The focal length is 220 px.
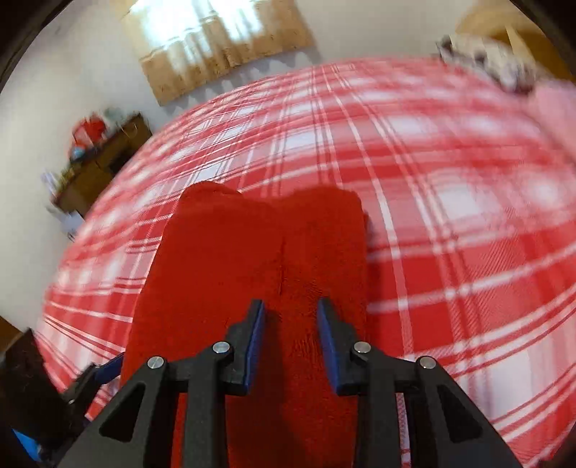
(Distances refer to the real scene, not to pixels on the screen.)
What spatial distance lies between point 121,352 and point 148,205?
0.28m

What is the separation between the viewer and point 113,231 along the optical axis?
1.219 ft

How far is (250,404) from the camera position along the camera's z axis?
10.8cm

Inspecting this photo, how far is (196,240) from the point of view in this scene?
0.637ft

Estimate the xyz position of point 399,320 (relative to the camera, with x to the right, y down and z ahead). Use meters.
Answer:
(0.075, 0.049, 0.132)

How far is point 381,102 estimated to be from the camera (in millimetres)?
327

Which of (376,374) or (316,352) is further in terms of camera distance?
(316,352)

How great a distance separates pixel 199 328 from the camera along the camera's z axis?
14.6 cm

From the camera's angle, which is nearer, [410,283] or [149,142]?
[410,283]

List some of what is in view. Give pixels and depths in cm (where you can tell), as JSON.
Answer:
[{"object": "garment", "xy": [252, 259], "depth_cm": 17.0}, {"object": "wooden side table", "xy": [104, 158]}]

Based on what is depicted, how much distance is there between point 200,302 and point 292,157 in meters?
0.22

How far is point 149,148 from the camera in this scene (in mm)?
716

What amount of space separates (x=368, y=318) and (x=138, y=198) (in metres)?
0.51

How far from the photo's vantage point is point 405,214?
0.582ft

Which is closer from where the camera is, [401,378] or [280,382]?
[401,378]

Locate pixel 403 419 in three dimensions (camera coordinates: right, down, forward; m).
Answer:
(0.069, 0.104, 0.091)

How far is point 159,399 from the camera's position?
51mm

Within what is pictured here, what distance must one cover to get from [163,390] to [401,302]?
148 millimetres
